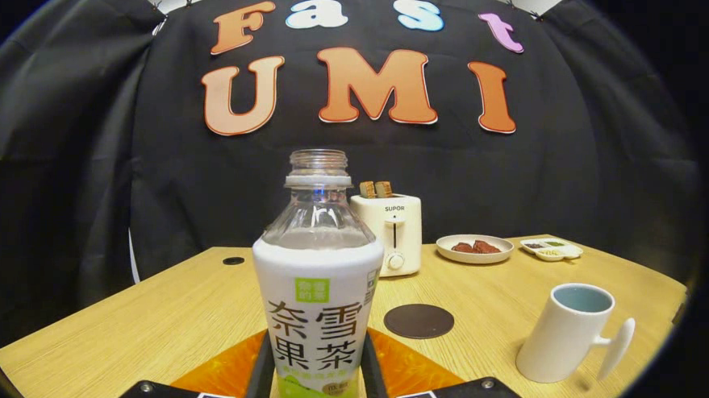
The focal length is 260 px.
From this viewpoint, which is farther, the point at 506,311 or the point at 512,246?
the point at 512,246

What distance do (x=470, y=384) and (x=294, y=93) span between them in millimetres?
826

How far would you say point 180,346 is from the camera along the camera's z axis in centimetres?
19.1

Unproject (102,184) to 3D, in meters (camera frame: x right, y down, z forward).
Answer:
(-0.799, -0.085, 0.559)

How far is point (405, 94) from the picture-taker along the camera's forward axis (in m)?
0.73

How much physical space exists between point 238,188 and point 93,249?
55.0 centimetres

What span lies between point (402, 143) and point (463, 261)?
410mm

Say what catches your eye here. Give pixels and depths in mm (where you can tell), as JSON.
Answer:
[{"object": "small divided dish", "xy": [552, 246]}, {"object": "round dark coaster", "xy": [418, 321]}, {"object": "wooden table", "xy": [150, 325], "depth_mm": 217}, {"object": "white mug", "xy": [561, 333]}, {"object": "uncapped plastic bottle", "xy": [318, 301], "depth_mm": 89}, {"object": "cream toaster", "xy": [390, 233], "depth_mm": 422}]

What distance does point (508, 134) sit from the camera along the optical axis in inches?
29.48

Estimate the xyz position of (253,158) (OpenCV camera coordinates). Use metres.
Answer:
(-0.293, -0.144, 0.735)

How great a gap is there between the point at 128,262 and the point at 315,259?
0.97 meters

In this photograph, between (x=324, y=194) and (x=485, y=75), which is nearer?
(x=324, y=194)

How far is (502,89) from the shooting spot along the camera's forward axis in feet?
2.46

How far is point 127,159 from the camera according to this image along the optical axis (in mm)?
677

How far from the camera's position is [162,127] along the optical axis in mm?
723

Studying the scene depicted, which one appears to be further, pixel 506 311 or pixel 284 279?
pixel 506 311

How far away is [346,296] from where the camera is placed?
92 mm

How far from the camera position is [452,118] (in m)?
0.74
